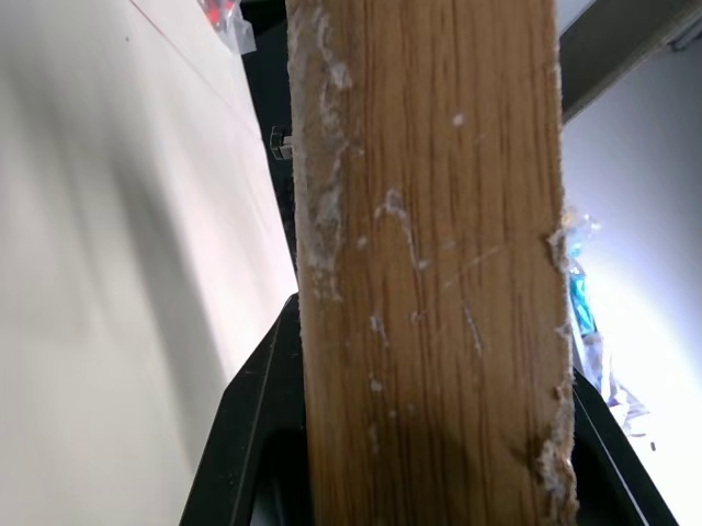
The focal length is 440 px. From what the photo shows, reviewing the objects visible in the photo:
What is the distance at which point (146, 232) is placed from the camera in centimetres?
26.4

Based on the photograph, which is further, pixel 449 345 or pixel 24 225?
pixel 24 225

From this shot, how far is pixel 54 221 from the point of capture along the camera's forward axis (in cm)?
18.7

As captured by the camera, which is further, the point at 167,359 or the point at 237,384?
the point at 167,359

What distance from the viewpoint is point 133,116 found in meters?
0.287

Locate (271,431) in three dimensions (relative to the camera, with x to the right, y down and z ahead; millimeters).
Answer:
(-11, 24, 62)

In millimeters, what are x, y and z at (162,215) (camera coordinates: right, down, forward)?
(-127, -33, 291)

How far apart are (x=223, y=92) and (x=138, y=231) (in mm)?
348

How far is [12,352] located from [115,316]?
62 mm

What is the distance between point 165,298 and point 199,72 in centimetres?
30.6

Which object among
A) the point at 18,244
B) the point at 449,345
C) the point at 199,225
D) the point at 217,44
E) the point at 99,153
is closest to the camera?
the point at 449,345

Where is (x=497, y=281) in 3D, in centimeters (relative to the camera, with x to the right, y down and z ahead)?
(1.9, 0.2, 5.6)

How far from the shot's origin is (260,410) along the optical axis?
64 millimetres

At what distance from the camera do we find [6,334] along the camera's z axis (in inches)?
5.88

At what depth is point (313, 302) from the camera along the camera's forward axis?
0.059 m

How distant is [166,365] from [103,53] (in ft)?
0.656

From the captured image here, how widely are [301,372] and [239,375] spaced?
1.0 centimetres

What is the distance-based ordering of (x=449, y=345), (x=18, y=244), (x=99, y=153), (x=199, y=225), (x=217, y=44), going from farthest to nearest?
(x=217, y=44)
(x=199, y=225)
(x=99, y=153)
(x=18, y=244)
(x=449, y=345)

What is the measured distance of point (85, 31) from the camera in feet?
0.837

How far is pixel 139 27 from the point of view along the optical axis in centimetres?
33.5

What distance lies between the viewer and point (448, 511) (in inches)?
2.26

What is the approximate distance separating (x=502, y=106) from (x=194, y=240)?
306 mm

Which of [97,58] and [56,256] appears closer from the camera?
[56,256]
